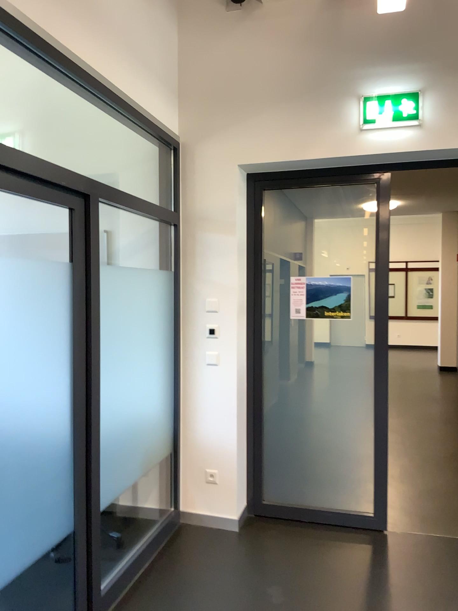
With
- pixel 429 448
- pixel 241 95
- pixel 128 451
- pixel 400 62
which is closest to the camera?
pixel 128 451

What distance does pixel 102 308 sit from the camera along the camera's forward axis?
2.56 m

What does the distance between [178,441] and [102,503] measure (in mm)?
956

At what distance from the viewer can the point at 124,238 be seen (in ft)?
11.8

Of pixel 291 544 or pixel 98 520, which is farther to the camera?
pixel 291 544

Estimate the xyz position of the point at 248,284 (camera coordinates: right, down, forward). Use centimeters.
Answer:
(14, -10, 345)

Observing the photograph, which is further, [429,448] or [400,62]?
[429,448]

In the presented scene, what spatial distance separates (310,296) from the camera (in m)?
3.55

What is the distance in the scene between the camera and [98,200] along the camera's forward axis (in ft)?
8.00

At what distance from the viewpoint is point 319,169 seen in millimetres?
3301

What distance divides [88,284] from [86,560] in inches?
51.0

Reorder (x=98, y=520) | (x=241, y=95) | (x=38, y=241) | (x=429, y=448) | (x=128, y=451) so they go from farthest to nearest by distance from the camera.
(x=429, y=448) > (x=38, y=241) > (x=241, y=95) > (x=128, y=451) > (x=98, y=520)

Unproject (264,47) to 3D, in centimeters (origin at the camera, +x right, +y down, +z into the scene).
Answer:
(24, -164, 332)

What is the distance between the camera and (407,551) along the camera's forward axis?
3107mm

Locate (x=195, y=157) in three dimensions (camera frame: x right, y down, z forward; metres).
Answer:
(-0.22, -0.96, 3.46)

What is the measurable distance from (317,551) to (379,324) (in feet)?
4.82

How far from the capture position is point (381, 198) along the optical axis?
3.37 metres

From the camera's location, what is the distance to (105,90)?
2.49m

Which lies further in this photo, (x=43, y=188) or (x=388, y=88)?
(x=388, y=88)

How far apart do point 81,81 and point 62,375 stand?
134cm

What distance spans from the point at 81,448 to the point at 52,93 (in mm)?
2696

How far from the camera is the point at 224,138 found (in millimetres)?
3412

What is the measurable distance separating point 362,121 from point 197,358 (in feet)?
6.07
